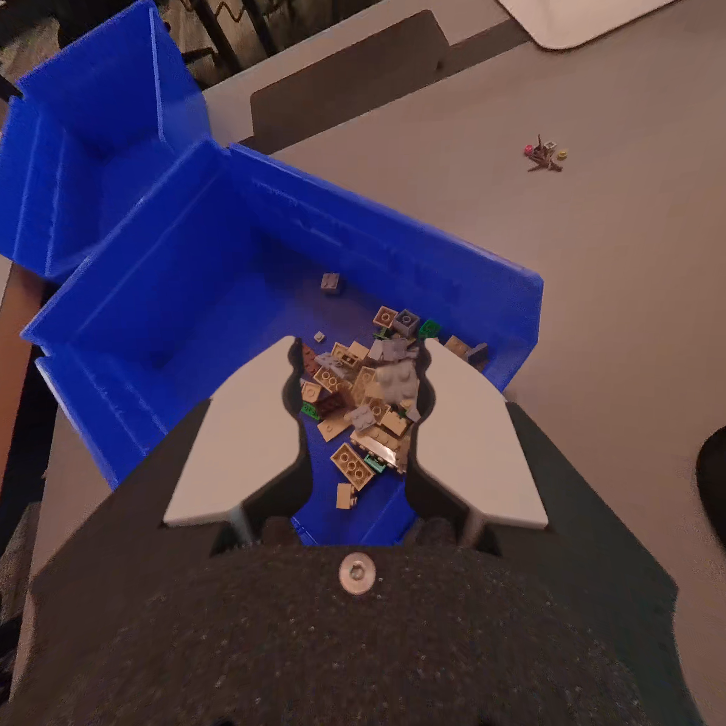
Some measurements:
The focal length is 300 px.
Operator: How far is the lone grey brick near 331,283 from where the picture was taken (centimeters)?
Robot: 27.7 cm
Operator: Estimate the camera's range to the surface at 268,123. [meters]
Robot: 0.396 m
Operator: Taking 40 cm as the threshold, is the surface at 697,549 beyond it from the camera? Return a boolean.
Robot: false
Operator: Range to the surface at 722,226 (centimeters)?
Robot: 21.9 cm
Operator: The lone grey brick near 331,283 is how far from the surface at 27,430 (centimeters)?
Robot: 38.0 cm
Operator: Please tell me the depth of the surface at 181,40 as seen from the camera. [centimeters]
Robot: 210.5 cm
